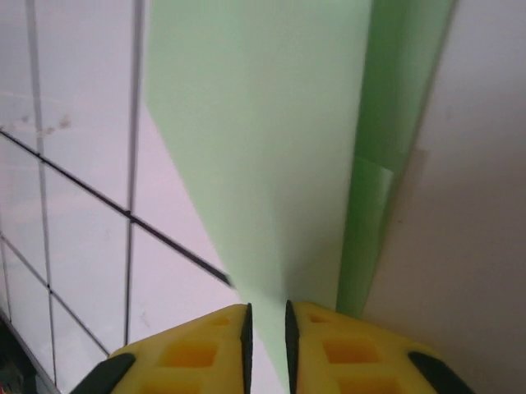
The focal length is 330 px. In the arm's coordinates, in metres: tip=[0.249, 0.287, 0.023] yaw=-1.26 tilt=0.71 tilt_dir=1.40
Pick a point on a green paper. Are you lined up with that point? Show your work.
Green paper: at (408, 28)
Where the gripper would land if it went straight down: (292, 304)
Gap right in the image ≈ 0.032 m
Gap up in the image ≈ 0.074 m
Image right, in the arm's axes = (cos(yaw), sin(yaw)) = (cos(-1.26), sin(-1.26)) = (0.306, -0.952)
Image up, in the arm's axes = (-sin(yaw), cos(yaw)) = (0.952, 0.306)
Move = gap right · image right + gap up · image up = 0.032 · (0.306, -0.952) + 0.074 · (0.952, 0.306) = (0.080, -0.008) m
Goal = tip + move = (0.249, 0.287) + (0.080, -0.008) = (0.329, 0.279) m
Distance to move = √(0.080² + (-0.008)²) = 0.080 m
Lined up (within 0.02 m)? 0.080 ≥ 0.02, so no
